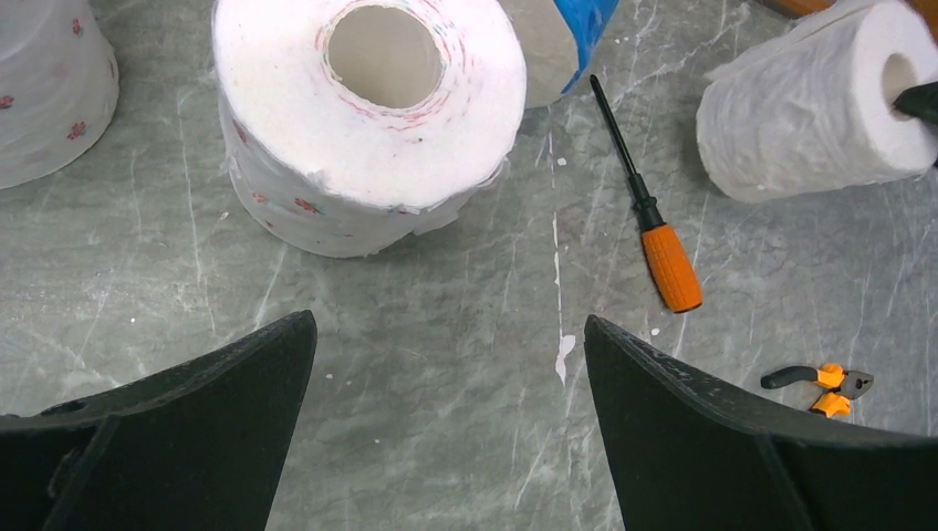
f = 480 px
**If objects in the photo were listed from top to bottom, which of the orange screwdriver at (669, 262) or the white paper towel roll at (56, 54) would come later?**
The orange screwdriver

**If the camera moved only as far as the orange screwdriver at (669, 262) is away, would it still fall short of the white paper towel roll at (56, 54)?**
No

**If this photo were rotated 90 degrees counterclockwise, would the orange screwdriver at (669, 262) be below or above the white paper towel roll at (56, 54)?**
Above

**Of the orange screwdriver at (669, 262) and the white paper towel roll at (56, 54), how many sit further left in the photo than the white paper towel roll at (56, 54): none or one?**
None

**In 'the orange screwdriver at (669, 262) is ___ the camera than the white paper towel roll at (56, 54)', which phrase, farther from or closer to, would make the sentence wrong?**
Closer to

